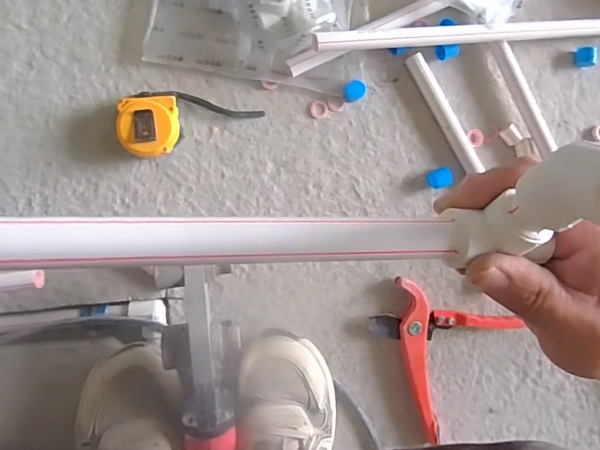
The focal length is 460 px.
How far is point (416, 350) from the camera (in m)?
0.546
